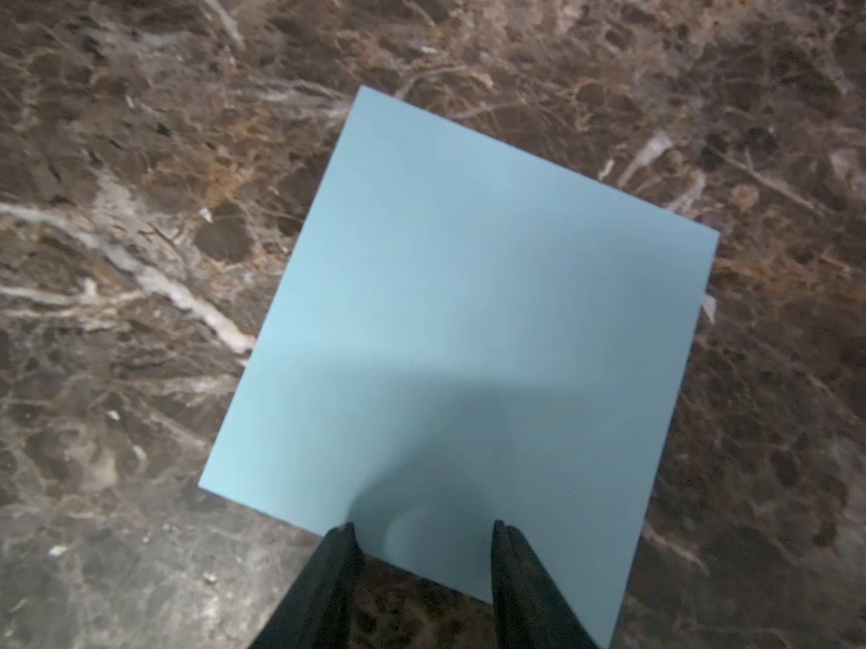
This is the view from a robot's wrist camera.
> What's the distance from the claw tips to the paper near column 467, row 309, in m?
My estimate: 0.060 m.
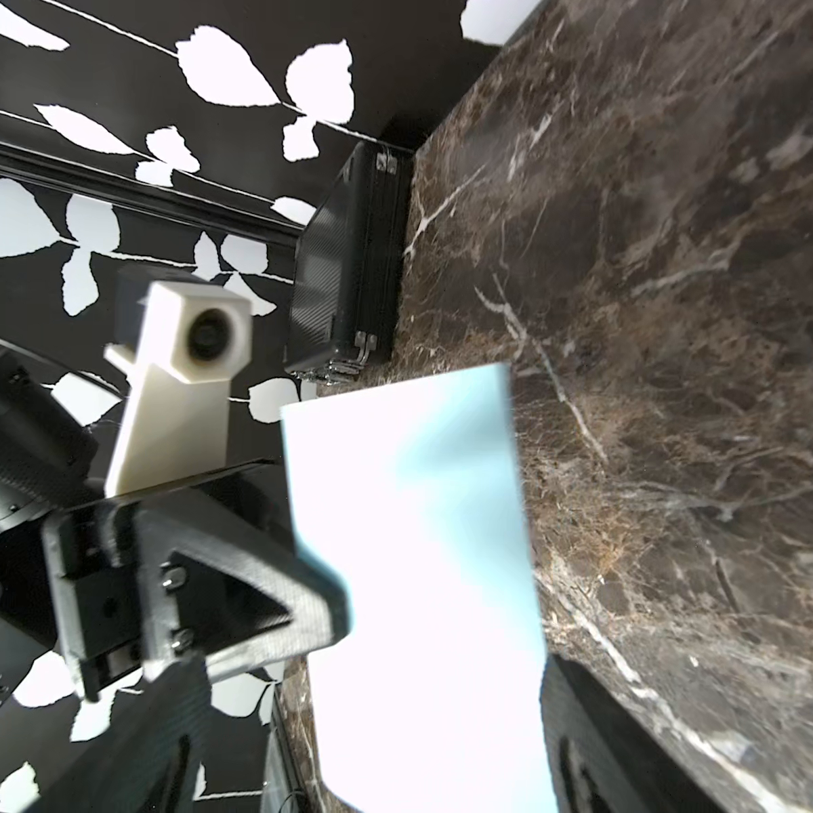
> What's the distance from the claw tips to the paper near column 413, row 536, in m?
My estimate: 0.036 m.
